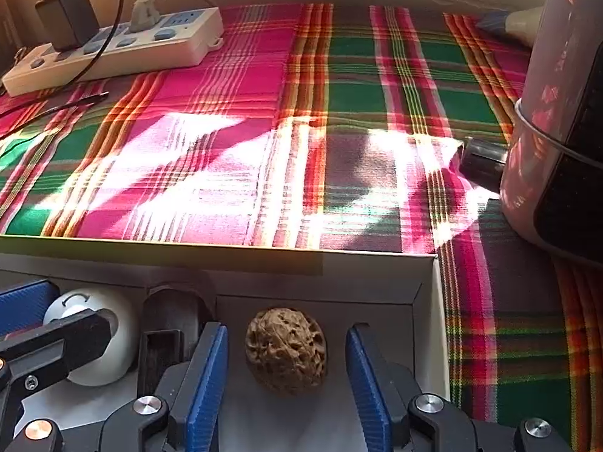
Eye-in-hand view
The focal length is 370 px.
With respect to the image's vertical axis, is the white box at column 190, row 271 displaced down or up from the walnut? up
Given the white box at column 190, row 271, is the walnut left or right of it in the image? right
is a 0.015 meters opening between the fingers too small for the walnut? yep
